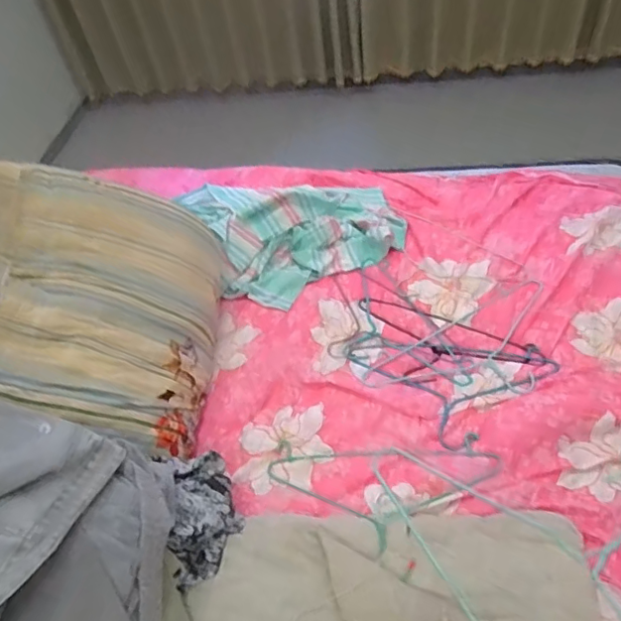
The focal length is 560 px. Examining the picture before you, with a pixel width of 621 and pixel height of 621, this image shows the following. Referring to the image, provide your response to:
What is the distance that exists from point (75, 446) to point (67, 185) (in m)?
0.551

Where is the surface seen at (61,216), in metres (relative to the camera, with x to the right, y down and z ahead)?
(-0.478, -0.179, 1.068)

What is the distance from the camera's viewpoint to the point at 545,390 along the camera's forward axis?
1.063 m

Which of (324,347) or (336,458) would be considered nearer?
(336,458)

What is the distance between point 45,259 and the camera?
3.326ft

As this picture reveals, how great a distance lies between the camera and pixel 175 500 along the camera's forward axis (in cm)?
92.3

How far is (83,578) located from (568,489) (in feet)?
2.573

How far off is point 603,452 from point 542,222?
2.029ft

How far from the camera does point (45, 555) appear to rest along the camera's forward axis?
68.1 centimetres

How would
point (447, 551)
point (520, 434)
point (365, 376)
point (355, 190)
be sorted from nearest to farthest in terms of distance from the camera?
point (447, 551) → point (520, 434) → point (365, 376) → point (355, 190)

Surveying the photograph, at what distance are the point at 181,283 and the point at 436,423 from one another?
57.6cm

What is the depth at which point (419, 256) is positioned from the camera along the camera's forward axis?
4.441ft

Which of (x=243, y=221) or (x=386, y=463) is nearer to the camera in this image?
(x=386, y=463)

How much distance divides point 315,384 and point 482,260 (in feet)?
1.657

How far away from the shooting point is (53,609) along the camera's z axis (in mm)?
717

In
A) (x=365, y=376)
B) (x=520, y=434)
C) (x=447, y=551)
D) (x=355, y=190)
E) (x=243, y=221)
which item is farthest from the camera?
(x=355, y=190)

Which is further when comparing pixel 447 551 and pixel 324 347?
pixel 324 347

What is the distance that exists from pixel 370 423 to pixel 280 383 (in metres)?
0.212

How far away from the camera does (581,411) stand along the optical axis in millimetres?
1029

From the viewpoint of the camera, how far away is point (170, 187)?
1.701 metres

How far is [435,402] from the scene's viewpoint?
1.099 m

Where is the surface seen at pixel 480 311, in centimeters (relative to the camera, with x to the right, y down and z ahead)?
(37.1, 0.3, 122.6)

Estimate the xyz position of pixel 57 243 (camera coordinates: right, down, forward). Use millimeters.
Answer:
(-471, -124, 1036)
